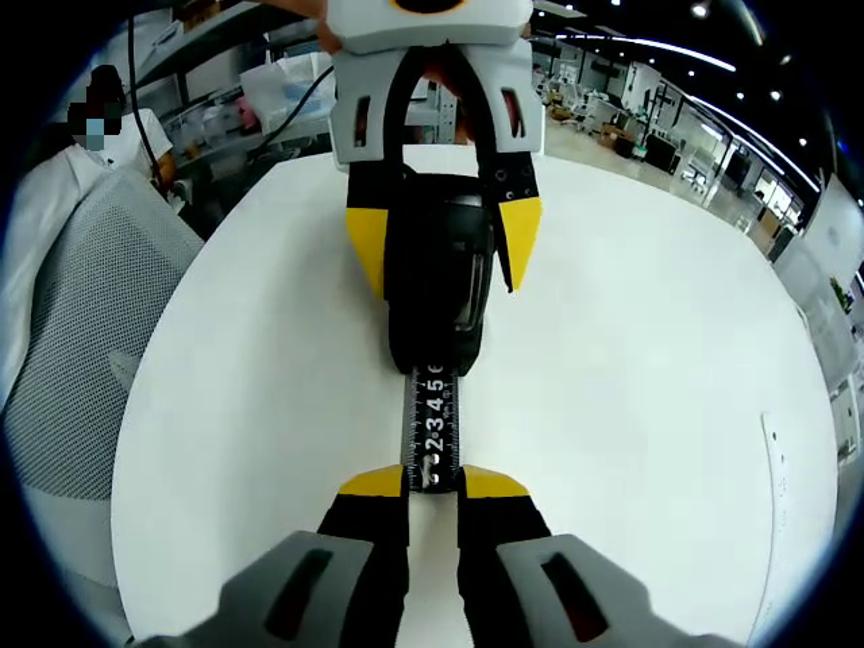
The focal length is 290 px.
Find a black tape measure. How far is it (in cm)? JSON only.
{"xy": [434, 385], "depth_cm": 13.3}
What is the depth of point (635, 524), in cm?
10.5
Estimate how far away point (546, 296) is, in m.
0.20
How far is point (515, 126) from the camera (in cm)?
10.1
